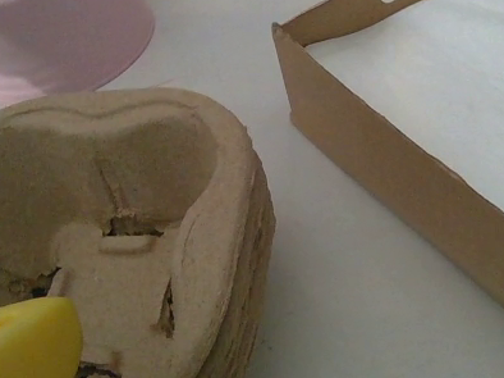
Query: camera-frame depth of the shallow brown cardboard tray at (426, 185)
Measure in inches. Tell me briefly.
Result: Maybe 6 in.
